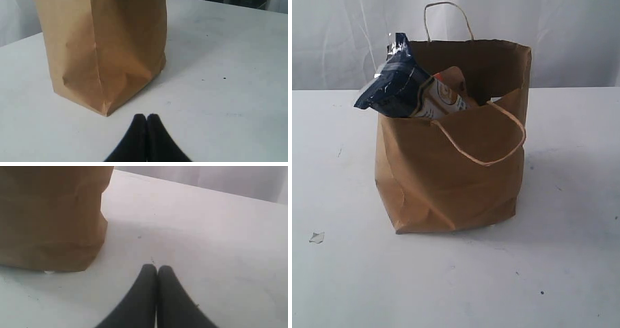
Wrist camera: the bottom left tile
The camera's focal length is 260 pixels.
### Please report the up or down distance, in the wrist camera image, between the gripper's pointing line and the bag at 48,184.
3mm up

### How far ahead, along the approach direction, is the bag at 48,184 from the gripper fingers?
About 182mm

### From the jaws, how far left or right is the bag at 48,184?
118mm to the left

